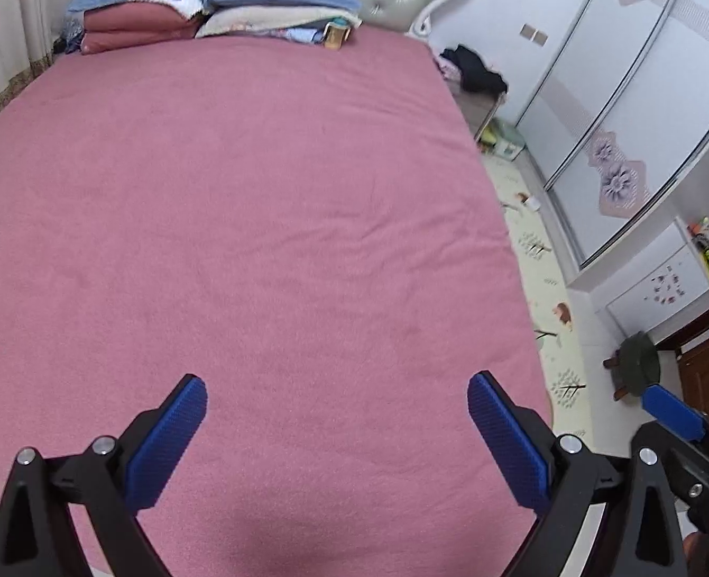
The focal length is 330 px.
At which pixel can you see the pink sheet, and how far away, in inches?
column 240, row 206, 21.8 inches
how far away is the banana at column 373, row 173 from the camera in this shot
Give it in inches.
not in view
